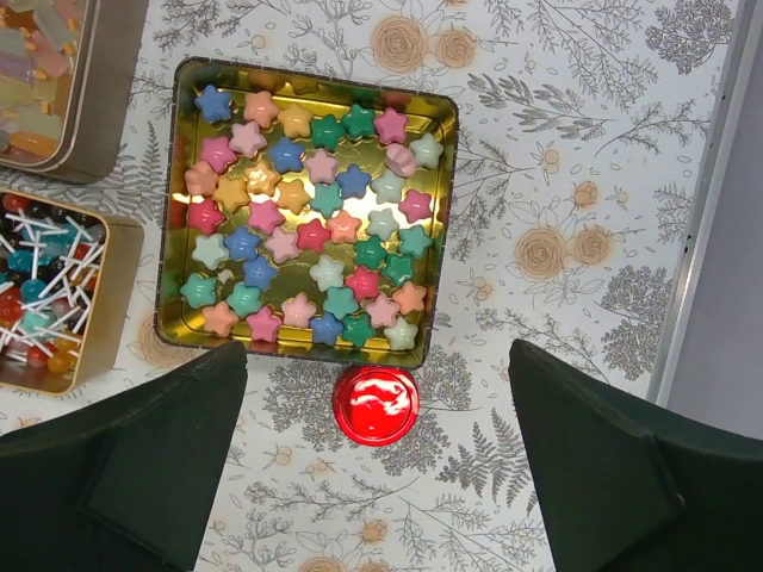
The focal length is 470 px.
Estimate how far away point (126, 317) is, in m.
0.328
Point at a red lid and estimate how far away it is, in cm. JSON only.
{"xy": [374, 398], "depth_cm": 33.7}
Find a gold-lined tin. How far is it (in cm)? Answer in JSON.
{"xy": [433, 113], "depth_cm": 30.5}
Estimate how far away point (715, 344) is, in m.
0.363
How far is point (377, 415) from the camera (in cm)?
33.9
